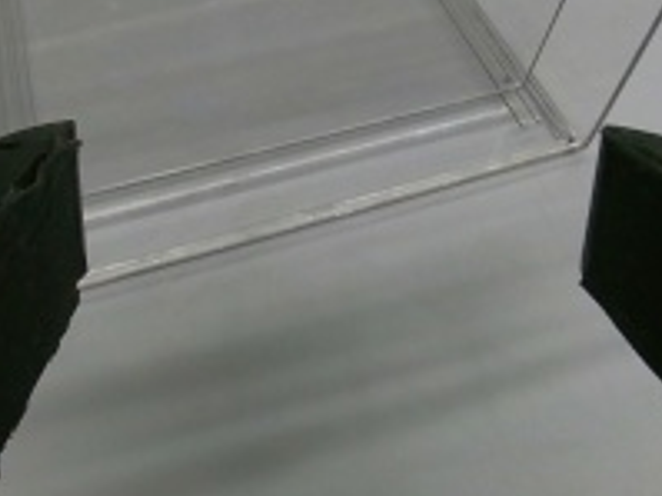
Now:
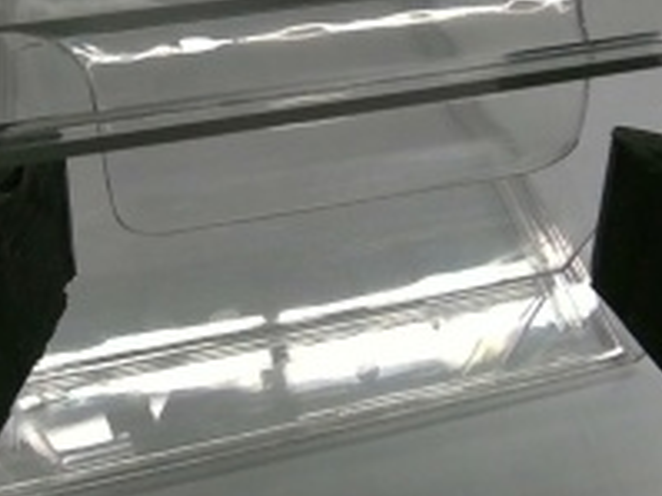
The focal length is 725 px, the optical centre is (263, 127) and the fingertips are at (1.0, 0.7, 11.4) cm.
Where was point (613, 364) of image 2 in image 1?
[567, 154]
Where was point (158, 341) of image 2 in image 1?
[170, 167]
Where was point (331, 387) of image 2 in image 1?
[321, 189]
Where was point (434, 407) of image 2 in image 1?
[409, 197]
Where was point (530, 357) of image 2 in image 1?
[493, 155]
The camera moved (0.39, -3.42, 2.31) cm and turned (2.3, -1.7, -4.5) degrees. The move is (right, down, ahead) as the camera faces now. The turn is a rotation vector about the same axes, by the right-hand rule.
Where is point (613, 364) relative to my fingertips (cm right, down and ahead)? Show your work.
Match in image 1: (567, 154)
Lens distortion: small
Corrected for the turn = (567, 154) rotated by (-2.3, 1.7, 4.5) degrees = (589, 209)
Shift in y = 209 - 364 = -155 px
Pixels from centre = 209 - 127 = 82 px
Depth = (focal length * move down - pixels from centre * move ahead) / shift = (725 * (-3.42) - 82 * 2.31) / (-155) = (-2479.5 - 189.42) / (-155) = -2668.92 / (-155) = 17.2 cm
Right of the camera = (x - centre x) * depth / focal length = (613 - 263) * 17.2 / 725 = 8.3 cm
Down from the camera = (y - centre y) * depth / focal length = (364 - 127) * 17.2 / 725 = 5.6 cm
From the fingertips = (right, down, depth) - fingertips = (8.3, 5.6, 17.2) - (1.0, 0.7, 11.4) = (7.3, 4.9, 5.8) cm
Between the fingers? no
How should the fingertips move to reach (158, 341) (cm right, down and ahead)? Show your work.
Match in image 1: (170, 167)
Lens distortion: small
Corrected for the turn = (170, 167) rotated by (-2.3, 1.7, 4.5) degrees = (188, 189)
Shift in y = 189 - 341 = -152 px
Pixels from centre = 189 - 127 = 62 px
Depth = (focal length * move down - pixels from centre * move ahead) / shift = (725 * (-3.42) - 62 * 2.31) / (-152) = (-2479.5 - 143.22) / (-152) = -2622.72 / (-152) = 17.3 cm
Right of the camera = (x - centre x) * depth / focal length = (158 - 263) * 17.3 / 725 = -2.5 cm
Down from the camera = (y - centre y) * depth / focal length = (341 - 127) * 17.3 / 725 = 5.1 cm
From the fingertips = (right, down, depth) - fingertips = (-2.5, 5.1, 17.3) - (1.0, 0.7, 11.4) = (-3.5, 4.4, 5.9) cm
Between the fingers? no
